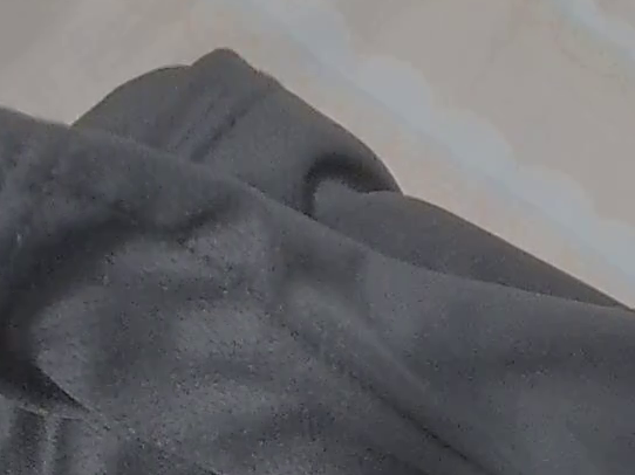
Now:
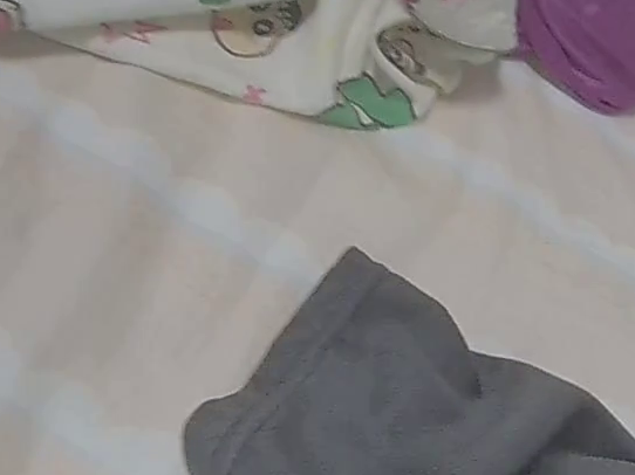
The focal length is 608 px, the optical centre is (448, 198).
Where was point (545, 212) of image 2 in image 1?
[578, 0]
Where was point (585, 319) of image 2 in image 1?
[609, 126]
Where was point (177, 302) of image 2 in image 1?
[100, 10]
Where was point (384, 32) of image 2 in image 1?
out of view
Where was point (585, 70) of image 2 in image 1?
out of view
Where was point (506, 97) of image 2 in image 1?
out of view
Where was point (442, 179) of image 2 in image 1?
out of view
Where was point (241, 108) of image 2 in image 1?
out of view
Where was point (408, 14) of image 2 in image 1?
out of view
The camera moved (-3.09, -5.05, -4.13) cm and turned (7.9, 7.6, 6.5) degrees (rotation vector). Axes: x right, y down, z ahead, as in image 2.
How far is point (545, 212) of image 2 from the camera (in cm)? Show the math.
Match in image 1: (578, 0)
Lens distortion: too large to triangulate
Estimated depth ~ 26.3 cm
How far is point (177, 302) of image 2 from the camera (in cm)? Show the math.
Match in image 1: (100, 10)
Lens distortion: too large to triangulate
Estimated depth ~ 17.6 cm
